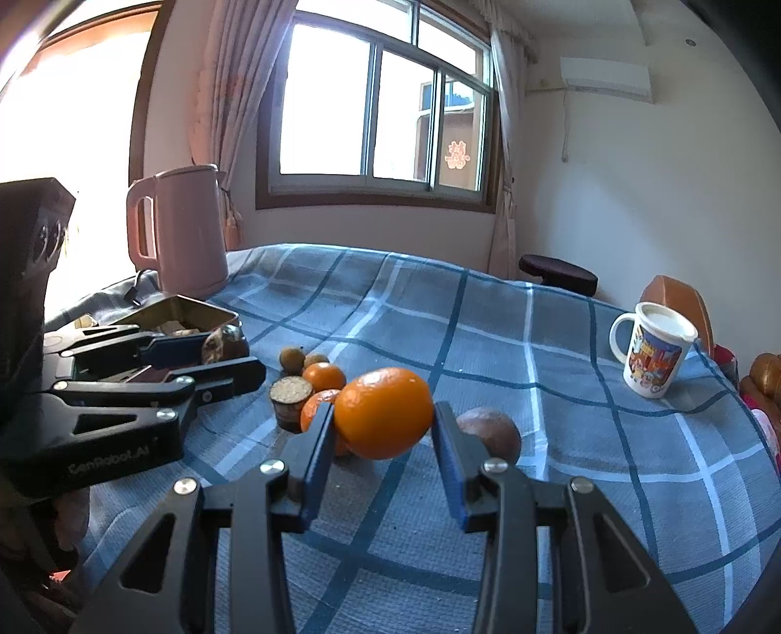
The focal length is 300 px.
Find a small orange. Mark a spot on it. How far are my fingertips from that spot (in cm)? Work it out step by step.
Where the fingertips would meet: pixel (384, 416), depth ≈ 12.9 cm
Small orange: pixel (323, 375), depth ≈ 22.9 cm
Forward = object depth - fingertip depth = 22.9 - 12.9 = 10.0 cm
Right of the fingertips ≈ -4.6 cm
Down from the fingertips ≈ -0.4 cm
Distance = √(forward² + right² + down²) = √(10.0² + (-4.6)² + (-0.4)²) = 11.0 cm
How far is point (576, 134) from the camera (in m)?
1.600
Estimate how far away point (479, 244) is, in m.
2.215
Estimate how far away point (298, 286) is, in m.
0.455
